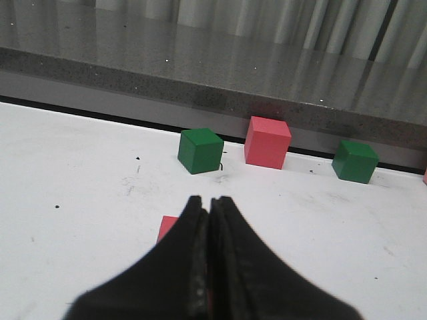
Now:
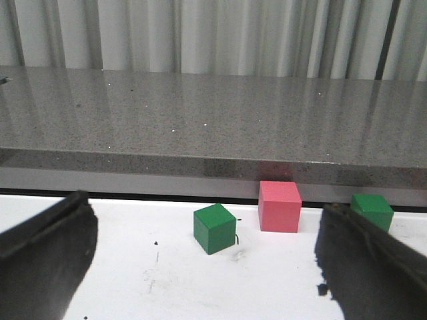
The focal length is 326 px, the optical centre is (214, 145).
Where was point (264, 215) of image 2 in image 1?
[252, 146]
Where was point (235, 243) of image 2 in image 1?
[219, 169]
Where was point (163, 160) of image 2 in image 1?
[154, 81]
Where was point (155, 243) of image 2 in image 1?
[137, 158]
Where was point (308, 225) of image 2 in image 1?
[292, 165]
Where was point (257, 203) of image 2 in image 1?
[244, 141]
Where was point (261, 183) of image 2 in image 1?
[252, 117]
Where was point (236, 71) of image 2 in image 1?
[234, 32]
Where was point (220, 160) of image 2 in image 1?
[213, 89]
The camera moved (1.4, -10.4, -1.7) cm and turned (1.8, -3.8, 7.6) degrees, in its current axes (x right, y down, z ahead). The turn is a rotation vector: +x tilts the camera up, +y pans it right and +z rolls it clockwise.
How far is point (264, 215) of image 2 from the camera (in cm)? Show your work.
Match in image 1: (252, 146)
Lens distortion: small
Without the rotation = (252, 146) rotated by (-1.8, 3.8, -7.6) degrees = (275, 150)
Disparity in y = 150 - 215 = -65 px
Pixels from centre = 150 - 145 = 5 px
Depth = (focal length * move down - pixels from centre * move ahead) / disparity = (326 * (-10.4) - 5 * (-1.7)) / (-65) = (-3390.4 - (-8.5)) / (-65) = -3381.9 / (-65) = 52.0 cm
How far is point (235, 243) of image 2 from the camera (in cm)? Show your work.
Match in image 1: (219, 169)
Lens distortion: small
Without the rotation = (219, 169) rotated by (-1.8, 3.8, -7.6) degrees = (244, 177)
Disparity in y = 177 - 243 = -66 px
Pixels from centre = 177 - 145 = 32 px
Depth = (focal length * move down - pixels from centre * move ahead) / disparity = (326 * (-10.4) - 32 * (-1.7)) / (-66) = (-3390.4 - (-54.4)) / (-66) = -3336 / (-66) = 50.5 cm
